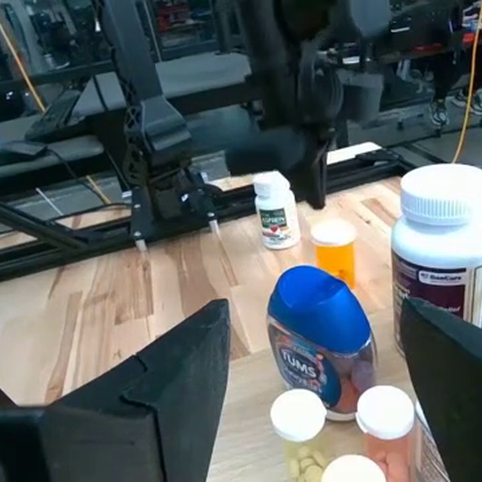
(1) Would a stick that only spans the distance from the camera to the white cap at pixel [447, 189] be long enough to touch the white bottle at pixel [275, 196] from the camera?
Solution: no
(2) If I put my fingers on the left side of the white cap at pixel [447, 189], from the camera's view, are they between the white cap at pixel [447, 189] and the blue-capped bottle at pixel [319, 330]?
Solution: yes
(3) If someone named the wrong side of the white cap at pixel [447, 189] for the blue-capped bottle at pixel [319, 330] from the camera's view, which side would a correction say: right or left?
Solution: left
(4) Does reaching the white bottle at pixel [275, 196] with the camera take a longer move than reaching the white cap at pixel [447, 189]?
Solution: yes
